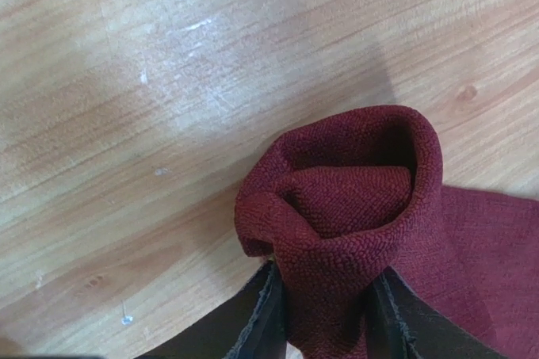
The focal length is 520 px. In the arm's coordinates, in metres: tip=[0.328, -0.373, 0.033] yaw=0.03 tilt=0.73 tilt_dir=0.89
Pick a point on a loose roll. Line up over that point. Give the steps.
Loose roll: at (352, 190)
Spot straight below the gripper: (296, 240)
Gap right in the picture ~ 0.005 m
Gap up in the picture ~ 0.024 m
Picture right, in the arm's axes = (cos(yaw), sin(yaw)) = (cos(0.03), sin(0.03)) = (1.000, 0.030)
Picture up, in the arm's axes = (-sin(yaw), cos(yaw)) = (-0.030, 1.000)
Move = gap right * picture right + gap up * picture up = 0.005 * (1.000, 0.030) + 0.024 * (-0.030, 1.000) = (0.004, 0.024) m
New position = tip + move = (0.328, -0.373) + (0.004, 0.024) = (0.332, -0.349) m
Length of the move = sqrt(0.004**2 + 0.024**2) = 0.024 m
Lined up already (within 0.02 m)? 0.024 >= 0.02, so no
